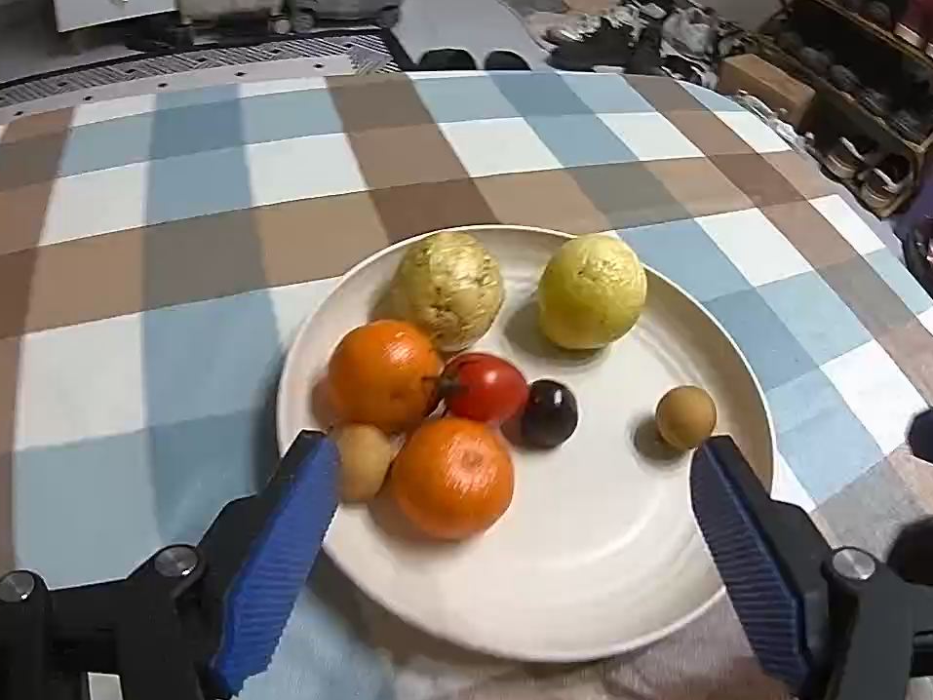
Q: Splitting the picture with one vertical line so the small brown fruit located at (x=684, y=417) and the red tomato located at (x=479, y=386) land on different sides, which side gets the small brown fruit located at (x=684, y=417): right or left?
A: right
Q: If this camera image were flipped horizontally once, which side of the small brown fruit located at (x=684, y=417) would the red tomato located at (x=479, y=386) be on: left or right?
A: right
